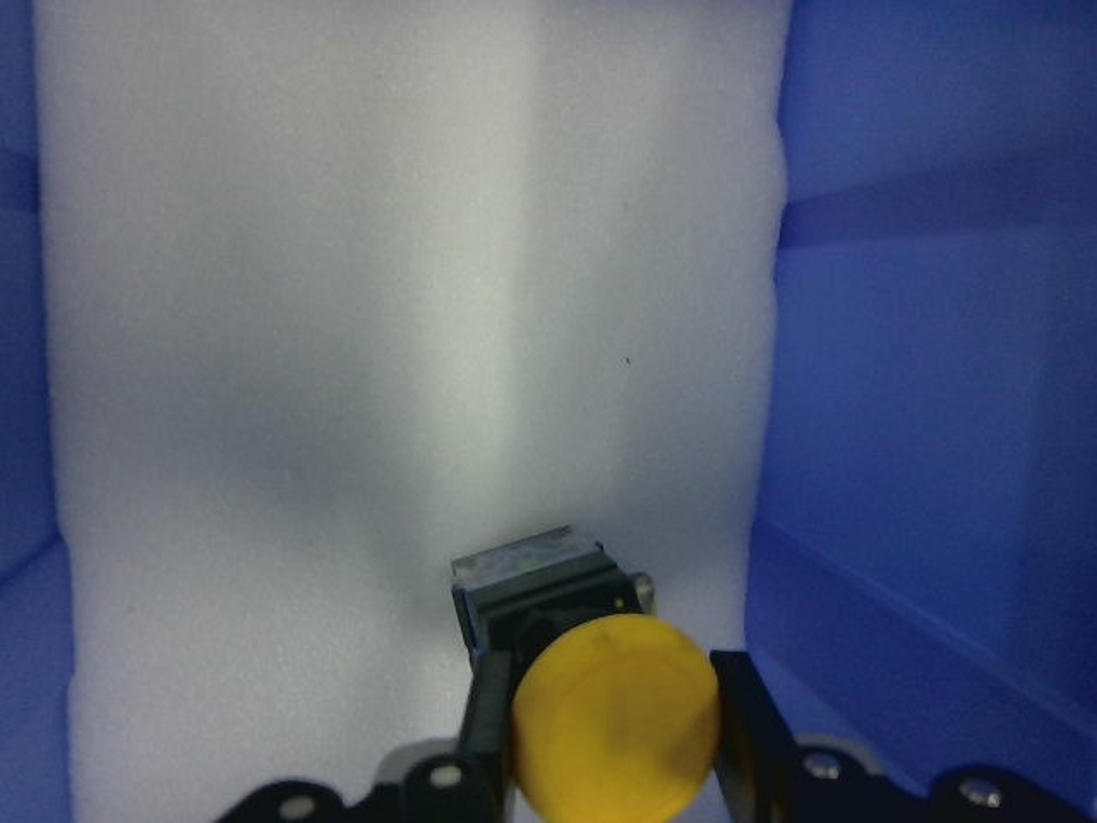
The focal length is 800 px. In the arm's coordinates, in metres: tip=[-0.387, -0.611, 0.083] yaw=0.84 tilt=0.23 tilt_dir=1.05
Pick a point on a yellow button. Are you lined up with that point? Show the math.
Yellow button: pixel (619, 702)
Where the gripper would land: (610, 698)
Gap right in the image ≈ -0.006 m
Gap up in the image ≈ 0.011 m
Image right, in the arm's axes = (cos(yaw), sin(yaw)) = (cos(0.84), sin(0.84)) = (0.667, 0.745)
Image up, in the arm's axes = (-sin(yaw), cos(yaw)) = (-0.745, 0.667)
Move = gap right × image right + gap up × image up = -0.006 × (0.667, 0.745) + 0.011 × (-0.745, 0.667) = (-0.012, 0.003) m
Target = tip + move = (-0.387, -0.611) + (-0.012, 0.003) = (-0.399, -0.608) m
Distance to move = √((-0.012)² + 0.003²) = 0.012 m
Lined up (within 0.02 m)? 0.012 < 0.02, so yes
